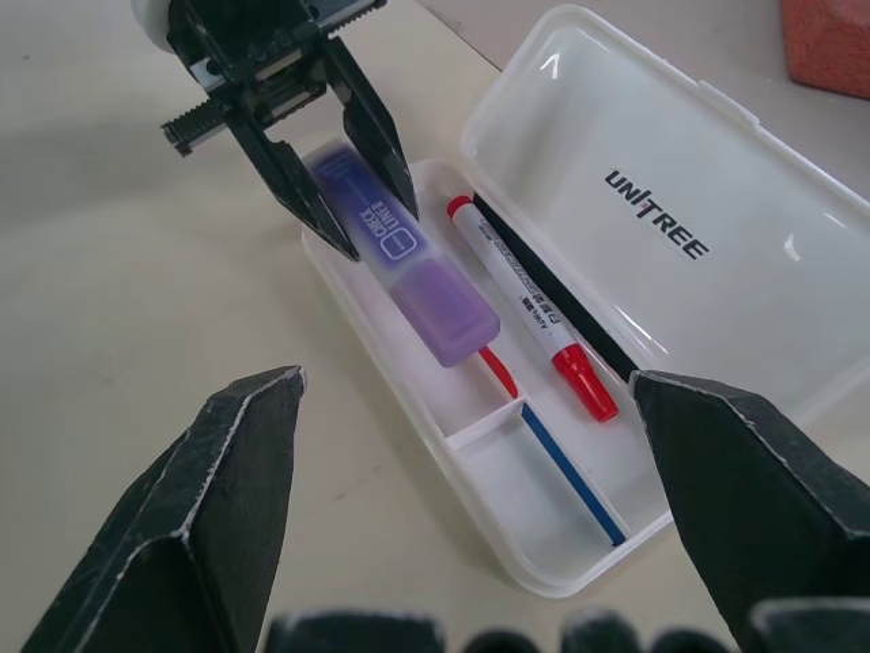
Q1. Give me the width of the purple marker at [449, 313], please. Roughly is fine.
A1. 1 inch

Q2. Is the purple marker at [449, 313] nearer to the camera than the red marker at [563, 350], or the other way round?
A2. the purple marker

